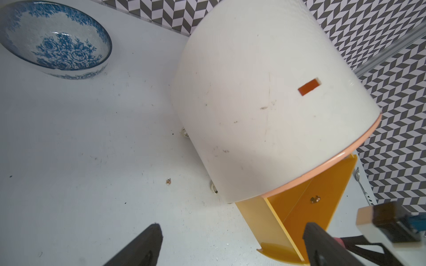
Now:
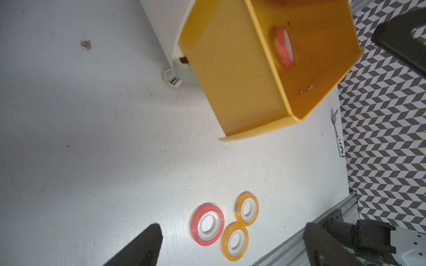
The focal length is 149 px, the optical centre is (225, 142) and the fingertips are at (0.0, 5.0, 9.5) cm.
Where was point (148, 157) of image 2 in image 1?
[202, 253]
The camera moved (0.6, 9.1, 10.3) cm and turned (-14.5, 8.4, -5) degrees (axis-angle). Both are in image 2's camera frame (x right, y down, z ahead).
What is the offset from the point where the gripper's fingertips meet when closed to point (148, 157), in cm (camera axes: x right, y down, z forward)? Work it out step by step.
Same point in image 1: (202, 253)
Lens distortion: small, but non-square pixels can throw off triangulation
Estimated depth: about 19.5 cm
Right of the camera = (x - centre x) * depth / focal length = (148 - 225) * 19.5 / 149 = -10.1 cm
Down from the camera = (y - centre y) * depth / focal length = (157 - 142) * 19.5 / 149 = 2.0 cm
From the fingertips = (right, down, depth) - fingertips = (-10.1, 2.0, 19.5) - (0.0, 5.0, 9.5) = (-10.1, -3.0, 10.0) cm
Would closing now pinch that exact spot? no
